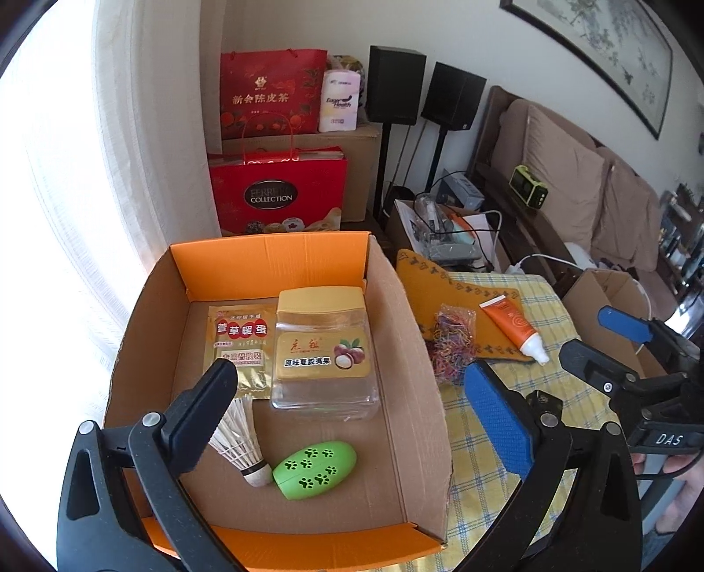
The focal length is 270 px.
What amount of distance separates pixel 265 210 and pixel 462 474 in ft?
1.953

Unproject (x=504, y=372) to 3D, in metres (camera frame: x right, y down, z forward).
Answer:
(0.196, 0.113, 0.291)

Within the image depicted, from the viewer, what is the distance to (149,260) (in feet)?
0.817

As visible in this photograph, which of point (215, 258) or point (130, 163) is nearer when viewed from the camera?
point (130, 163)

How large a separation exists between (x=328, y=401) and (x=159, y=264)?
227 millimetres

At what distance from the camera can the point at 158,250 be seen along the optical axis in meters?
0.257

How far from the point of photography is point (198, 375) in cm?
25.5

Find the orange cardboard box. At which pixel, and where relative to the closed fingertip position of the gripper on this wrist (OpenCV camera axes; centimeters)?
(387, 335), offset (3.9, 1.7, 13.8)

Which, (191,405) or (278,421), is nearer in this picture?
(191,405)

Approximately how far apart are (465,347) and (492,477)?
6.10 inches

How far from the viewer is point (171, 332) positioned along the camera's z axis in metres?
0.260

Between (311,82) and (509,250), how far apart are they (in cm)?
71.7

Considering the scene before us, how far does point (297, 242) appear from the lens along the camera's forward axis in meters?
0.286

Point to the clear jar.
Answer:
(324, 357)

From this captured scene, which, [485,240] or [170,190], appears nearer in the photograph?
[170,190]

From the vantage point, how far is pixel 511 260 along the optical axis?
0.734 metres

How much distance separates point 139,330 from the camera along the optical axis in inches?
7.93

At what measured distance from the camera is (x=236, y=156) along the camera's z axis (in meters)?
0.503

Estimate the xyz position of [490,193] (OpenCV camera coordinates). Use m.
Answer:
(0.519, -0.332, 0.865)
